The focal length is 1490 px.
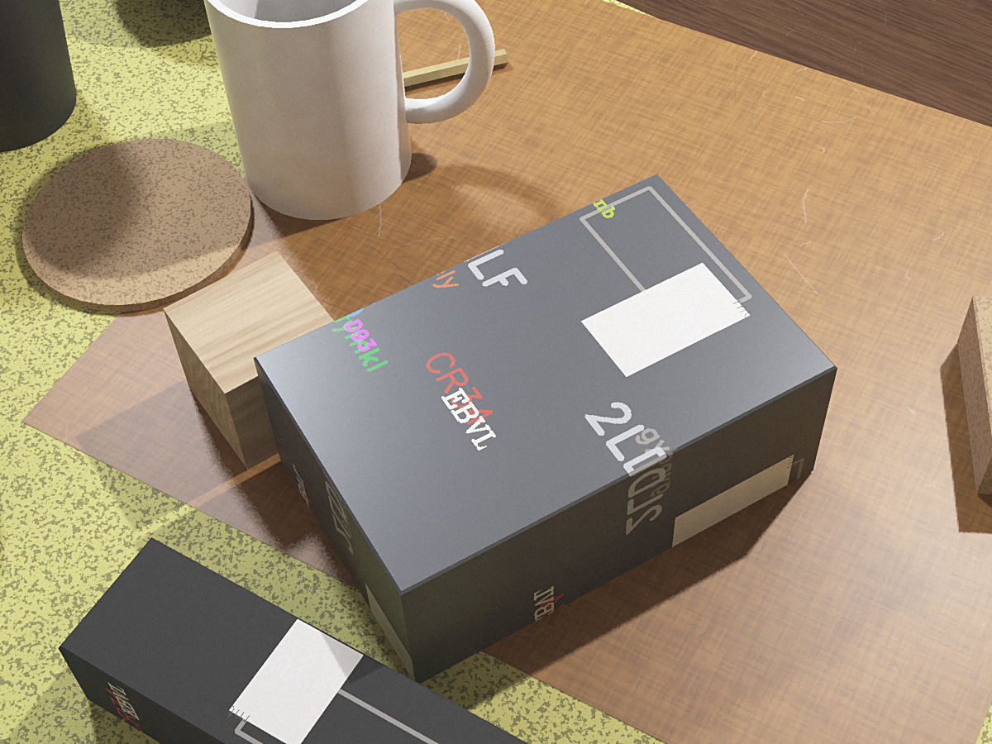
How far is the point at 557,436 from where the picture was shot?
458mm

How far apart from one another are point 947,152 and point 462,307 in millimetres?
239

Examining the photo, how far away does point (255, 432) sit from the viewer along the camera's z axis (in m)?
0.52

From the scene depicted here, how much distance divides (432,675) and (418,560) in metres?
0.06

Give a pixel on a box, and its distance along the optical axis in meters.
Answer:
[543,419], 0.462 meters

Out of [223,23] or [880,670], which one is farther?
[223,23]

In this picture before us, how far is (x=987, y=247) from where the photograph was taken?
57.9 cm

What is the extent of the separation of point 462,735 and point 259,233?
0.817ft

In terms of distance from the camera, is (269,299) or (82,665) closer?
(82,665)

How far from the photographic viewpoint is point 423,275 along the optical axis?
1.903ft

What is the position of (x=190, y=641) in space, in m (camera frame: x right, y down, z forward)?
(-0.091, 0.080, 0.446)

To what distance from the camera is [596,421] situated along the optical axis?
0.46 m

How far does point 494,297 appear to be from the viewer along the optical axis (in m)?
0.49

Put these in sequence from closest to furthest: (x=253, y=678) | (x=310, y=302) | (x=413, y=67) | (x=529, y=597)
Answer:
(x=253, y=678)
(x=529, y=597)
(x=310, y=302)
(x=413, y=67)

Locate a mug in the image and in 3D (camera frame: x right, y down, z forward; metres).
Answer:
(331, 97), at (-0.061, -0.101, 0.551)

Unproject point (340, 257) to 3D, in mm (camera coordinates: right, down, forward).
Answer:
(-61, -45, 588)

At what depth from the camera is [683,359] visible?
1.558ft

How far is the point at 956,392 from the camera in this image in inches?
21.14

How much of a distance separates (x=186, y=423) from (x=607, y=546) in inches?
6.52
